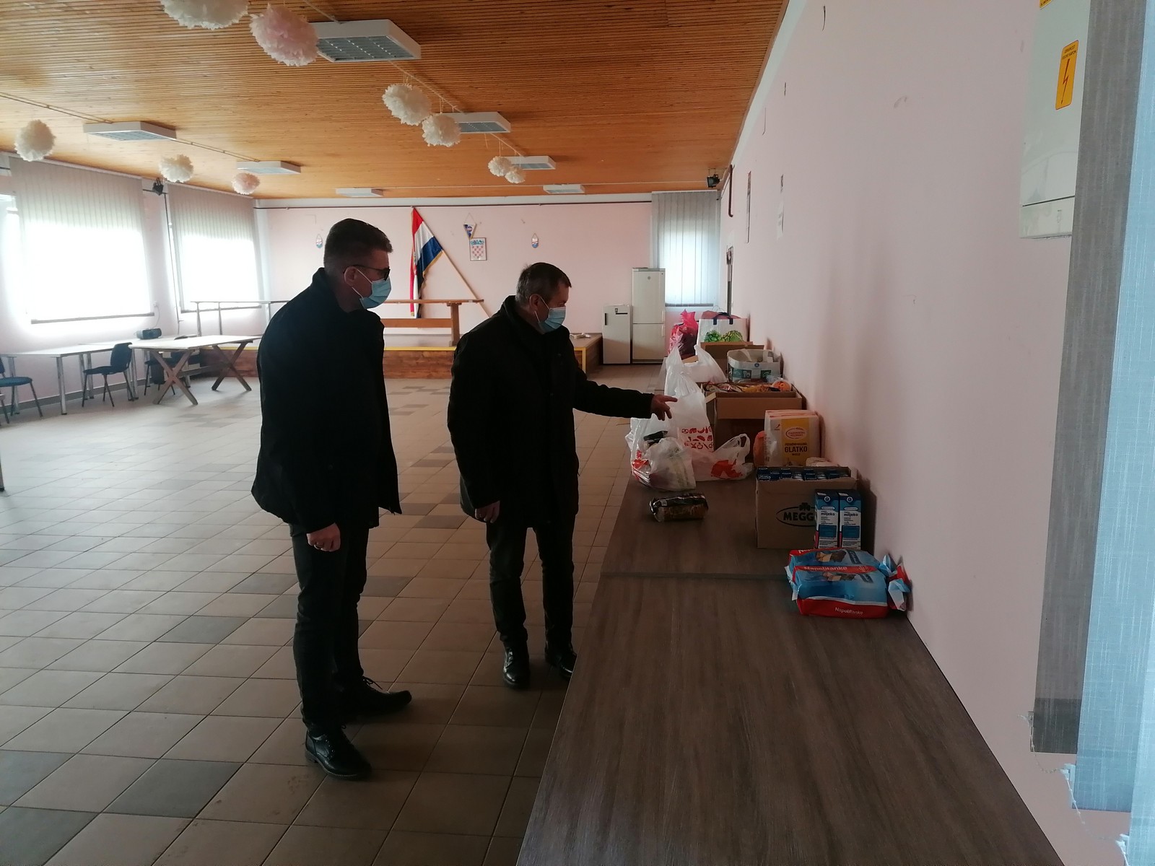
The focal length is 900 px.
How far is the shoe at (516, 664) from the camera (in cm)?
368.4
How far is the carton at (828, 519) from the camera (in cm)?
276.8
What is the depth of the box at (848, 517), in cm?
295.7
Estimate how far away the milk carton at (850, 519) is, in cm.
295.7
